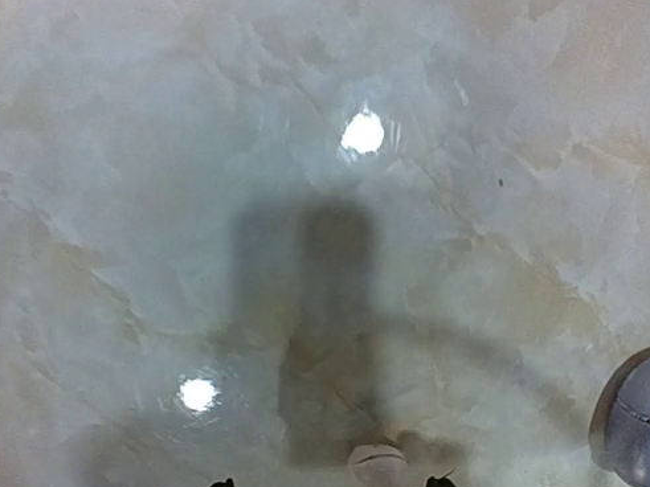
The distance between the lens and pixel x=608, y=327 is 11.7 centimeters.
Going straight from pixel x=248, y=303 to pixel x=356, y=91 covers 6.2 centimeters.
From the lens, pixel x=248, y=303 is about 11.8 centimeters away.
